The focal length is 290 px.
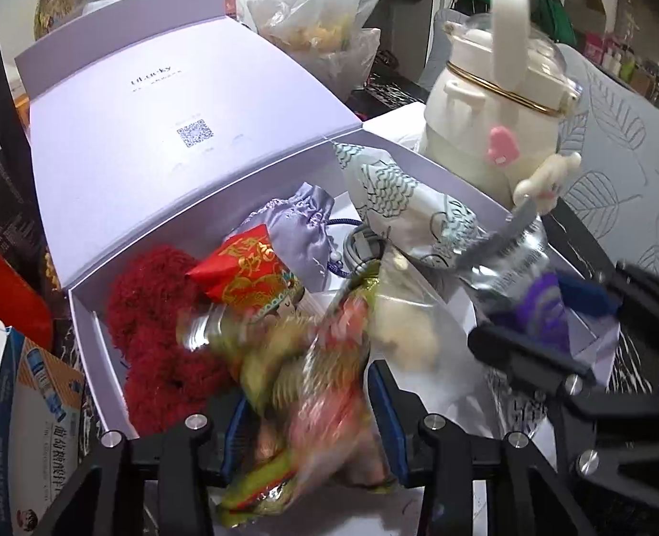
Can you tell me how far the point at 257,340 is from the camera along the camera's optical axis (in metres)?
0.083

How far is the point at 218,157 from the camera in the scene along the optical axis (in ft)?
0.507

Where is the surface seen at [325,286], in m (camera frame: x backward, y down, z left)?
(-0.158, 0.010, 0.002)

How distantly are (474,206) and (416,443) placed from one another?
0.478 feet

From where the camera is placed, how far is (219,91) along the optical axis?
0.563ft

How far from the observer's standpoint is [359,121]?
0.654 feet

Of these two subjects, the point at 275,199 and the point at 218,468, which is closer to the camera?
the point at 218,468

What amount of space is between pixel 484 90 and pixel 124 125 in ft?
0.723

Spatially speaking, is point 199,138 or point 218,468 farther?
point 199,138

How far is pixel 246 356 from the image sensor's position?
0.081m

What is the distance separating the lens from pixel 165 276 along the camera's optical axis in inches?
4.60

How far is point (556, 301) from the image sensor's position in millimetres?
92

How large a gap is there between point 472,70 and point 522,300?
12.6cm

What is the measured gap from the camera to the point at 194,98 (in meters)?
0.164

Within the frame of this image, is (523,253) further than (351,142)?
No

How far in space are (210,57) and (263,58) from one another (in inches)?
1.74

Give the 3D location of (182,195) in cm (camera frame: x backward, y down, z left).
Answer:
(-14.1, -4.0, 7.9)
